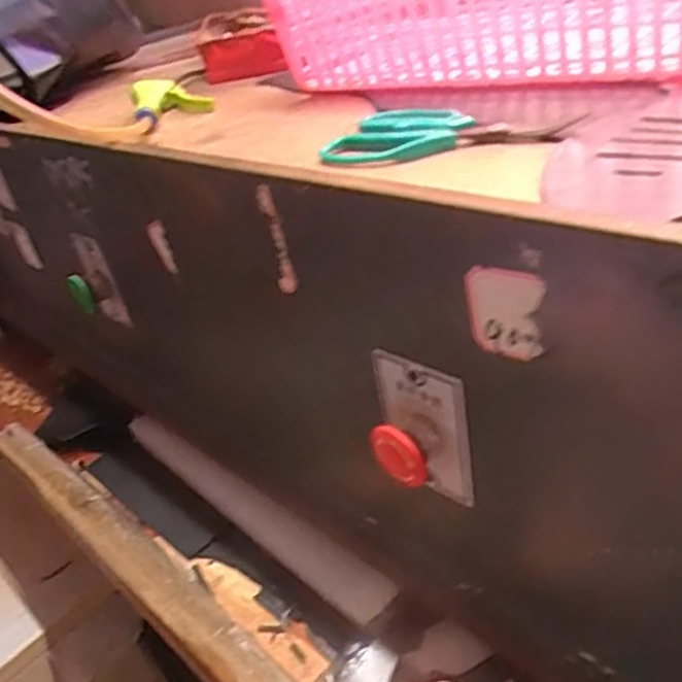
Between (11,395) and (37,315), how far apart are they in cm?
11.3

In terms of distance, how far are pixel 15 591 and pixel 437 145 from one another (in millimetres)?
817

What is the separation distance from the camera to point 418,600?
47.0 centimetres

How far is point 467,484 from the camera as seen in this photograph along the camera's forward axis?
38.8cm

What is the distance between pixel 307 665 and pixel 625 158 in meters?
0.392

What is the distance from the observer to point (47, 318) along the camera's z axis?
0.906 m

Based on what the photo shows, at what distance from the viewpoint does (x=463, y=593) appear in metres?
0.441

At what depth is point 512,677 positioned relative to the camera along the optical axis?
418mm

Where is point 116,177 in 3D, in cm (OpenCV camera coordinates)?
(-17.6, -12.8, 52.9)

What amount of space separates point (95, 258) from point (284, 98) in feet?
0.812

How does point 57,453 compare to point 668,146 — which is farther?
point 57,453

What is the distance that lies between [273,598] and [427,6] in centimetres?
46.0

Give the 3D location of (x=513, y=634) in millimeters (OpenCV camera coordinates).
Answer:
(110, 188, 432)

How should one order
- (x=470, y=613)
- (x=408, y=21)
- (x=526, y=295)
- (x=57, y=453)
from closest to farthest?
(x=526, y=295) → (x=470, y=613) → (x=408, y=21) → (x=57, y=453)

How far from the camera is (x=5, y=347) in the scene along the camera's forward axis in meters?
1.037

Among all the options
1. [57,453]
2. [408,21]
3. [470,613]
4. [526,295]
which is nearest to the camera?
[526,295]

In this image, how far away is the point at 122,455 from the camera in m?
0.726

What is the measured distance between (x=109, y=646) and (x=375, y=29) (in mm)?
773

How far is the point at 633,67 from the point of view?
44.4 cm

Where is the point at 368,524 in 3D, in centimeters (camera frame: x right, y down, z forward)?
(2.0, 13.4, 49.1)

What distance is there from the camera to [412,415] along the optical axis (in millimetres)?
385

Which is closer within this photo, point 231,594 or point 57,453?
point 231,594
